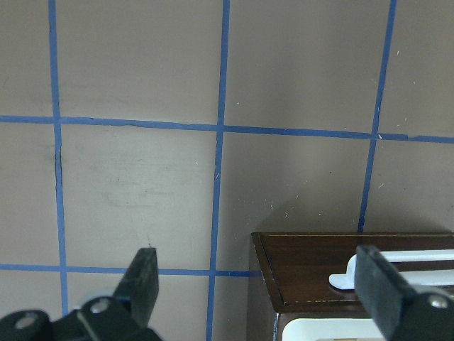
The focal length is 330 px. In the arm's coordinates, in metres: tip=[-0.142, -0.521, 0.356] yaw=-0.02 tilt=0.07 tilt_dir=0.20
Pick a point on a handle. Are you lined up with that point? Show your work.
Handle: pixel (433, 277)
Spot straight below the gripper: (229, 151)
Error right in the picture ≈ 0.225 m
Error up in the picture ≈ -0.129 m
Picture right, in the arm's axes = (cos(yaw), sin(yaw)) = (cos(-0.02), sin(-0.02)) = (1.000, -0.020)
Picture up, in the arm's axes = (-sin(yaw), cos(yaw)) = (0.020, 1.000)
Move = error right * picture right + error up * picture up = 0.225 * (1.000, -0.020) + (-0.129) * (0.020, 1.000) = (0.222, -0.134) m
Goal = tip + move = (-0.142, -0.521) + (0.222, -0.134) = (0.080, -0.655) m
Length of the move = sqrt(0.222^2 + (-0.134)^2) = 0.259 m
Lined up (within 0.02 m)? 0.259 >= 0.02, so no
